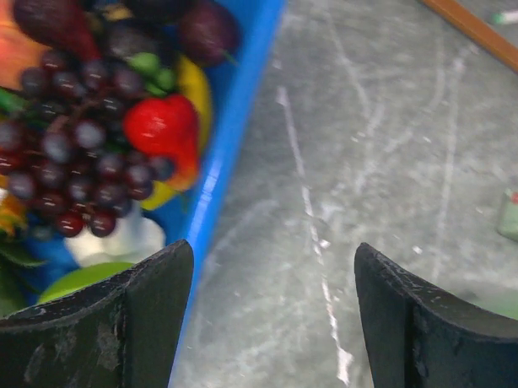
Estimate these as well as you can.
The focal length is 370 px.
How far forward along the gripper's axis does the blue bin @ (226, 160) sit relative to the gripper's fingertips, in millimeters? 100
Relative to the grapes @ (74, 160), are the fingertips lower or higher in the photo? lower
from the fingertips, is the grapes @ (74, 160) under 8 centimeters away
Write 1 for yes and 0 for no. 0
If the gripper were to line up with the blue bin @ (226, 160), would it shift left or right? left
